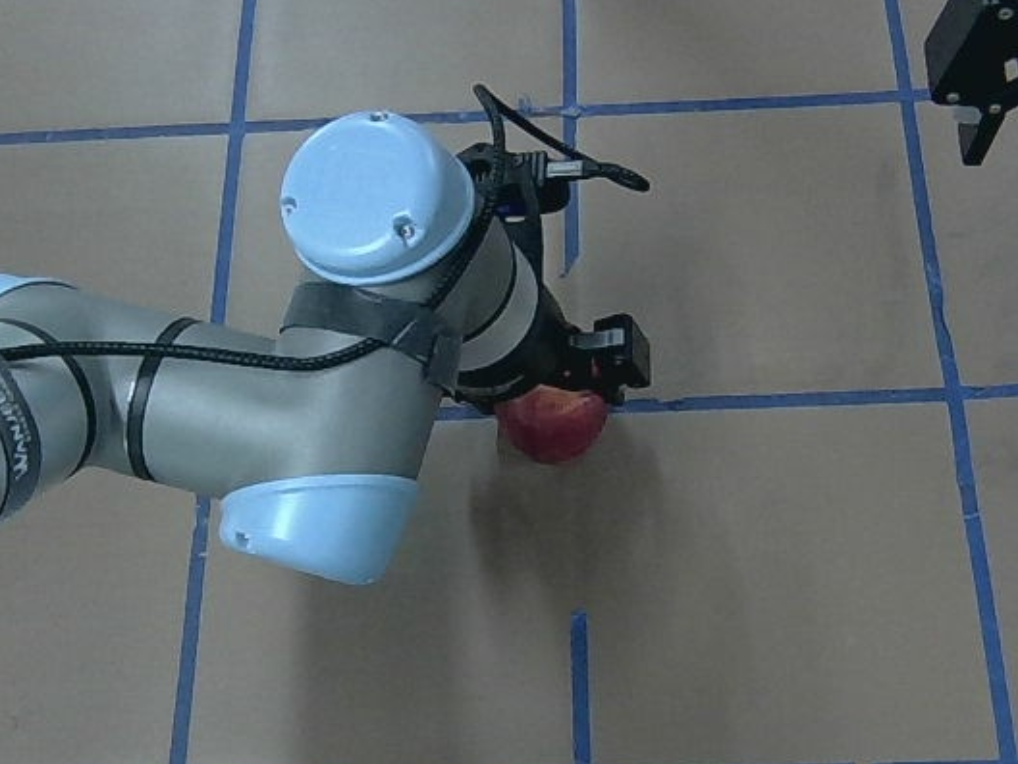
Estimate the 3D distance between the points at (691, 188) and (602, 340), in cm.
24.5
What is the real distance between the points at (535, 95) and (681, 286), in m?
0.19
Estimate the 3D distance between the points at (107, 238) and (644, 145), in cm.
38.9
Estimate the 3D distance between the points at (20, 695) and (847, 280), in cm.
59.4
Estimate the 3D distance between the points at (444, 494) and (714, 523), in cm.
17.3
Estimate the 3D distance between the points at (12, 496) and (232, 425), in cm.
8.9
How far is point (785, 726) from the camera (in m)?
0.79
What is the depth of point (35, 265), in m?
0.95
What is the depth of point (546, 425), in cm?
82.5
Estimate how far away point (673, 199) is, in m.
0.95
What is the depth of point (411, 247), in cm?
55.3
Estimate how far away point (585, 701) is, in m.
0.80
